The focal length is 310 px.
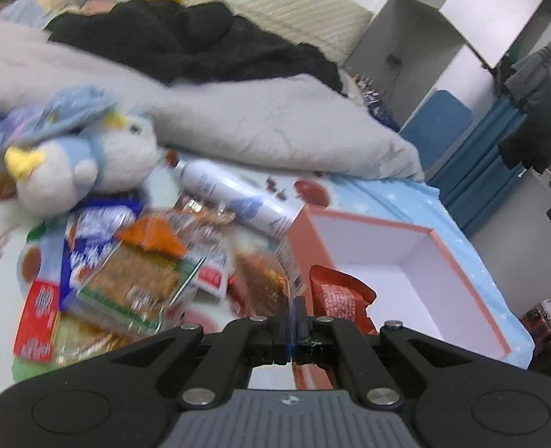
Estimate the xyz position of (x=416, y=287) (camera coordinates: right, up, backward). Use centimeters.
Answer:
(29.7, -13.5, -60.4)

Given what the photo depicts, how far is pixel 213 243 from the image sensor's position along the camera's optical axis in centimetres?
41.8

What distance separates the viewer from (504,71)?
1.66m

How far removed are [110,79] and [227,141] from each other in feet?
0.91

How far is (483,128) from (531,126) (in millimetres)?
1110

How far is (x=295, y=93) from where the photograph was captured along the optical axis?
808mm

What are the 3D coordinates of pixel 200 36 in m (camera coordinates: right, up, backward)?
(-0.197, 0.480, -0.682)

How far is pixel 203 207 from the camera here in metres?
0.48

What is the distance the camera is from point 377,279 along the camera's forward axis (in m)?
0.58

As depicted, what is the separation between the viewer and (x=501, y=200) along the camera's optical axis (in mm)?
2000

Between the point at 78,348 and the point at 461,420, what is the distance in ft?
1.09

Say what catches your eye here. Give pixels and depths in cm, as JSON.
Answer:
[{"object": "plush penguin", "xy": [84, 165], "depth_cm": 32.2}, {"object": "white bottle", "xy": [234, 194], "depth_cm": 48.5}]

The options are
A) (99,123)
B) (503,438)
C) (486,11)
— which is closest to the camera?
(503,438)

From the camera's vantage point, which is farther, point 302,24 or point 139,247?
point 302,24

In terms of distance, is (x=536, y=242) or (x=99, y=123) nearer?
(x=99, y=123)

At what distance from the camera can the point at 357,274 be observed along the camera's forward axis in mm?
560

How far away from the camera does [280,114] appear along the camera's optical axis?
2.313 feet

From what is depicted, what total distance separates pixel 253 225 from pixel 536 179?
239.0 cm
